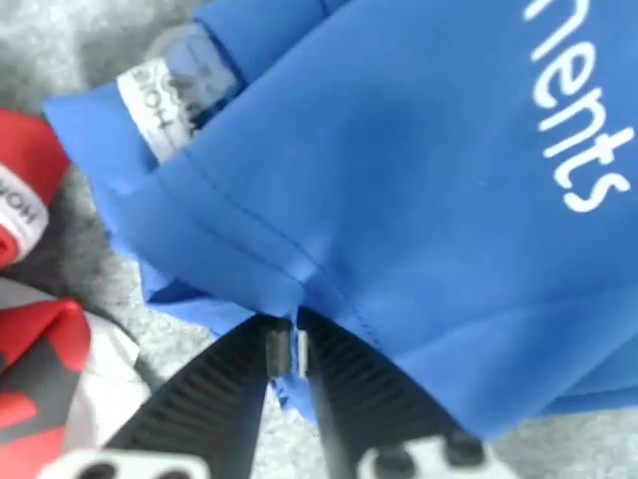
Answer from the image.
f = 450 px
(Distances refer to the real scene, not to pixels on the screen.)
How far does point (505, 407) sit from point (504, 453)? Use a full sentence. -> The 3D distance between point (504, 453) and point (505, 407) comes to 6.3 cm.
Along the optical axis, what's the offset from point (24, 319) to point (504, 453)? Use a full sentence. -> The extra depth of point (504, 453) over point (24, 319) is 9.3 cm.
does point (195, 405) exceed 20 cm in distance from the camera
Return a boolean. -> False
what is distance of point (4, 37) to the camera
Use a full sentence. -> In camera coordinates, point (4, 37) has a depth of 9.9 cm.
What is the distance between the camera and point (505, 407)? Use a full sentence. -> Looking through the camera, point (505, 407) is about 14.6 cm away.
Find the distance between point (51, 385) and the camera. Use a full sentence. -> From the lens, point (51, 385) is about 10.2 cm away.
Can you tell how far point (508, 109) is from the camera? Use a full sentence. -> Seen from the camera, point (508, 109) lies at a depth of 11.4 cm.
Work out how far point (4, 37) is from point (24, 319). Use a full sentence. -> Going straight from point (4, 37) to point (24, 319) covers 6.3 cm.
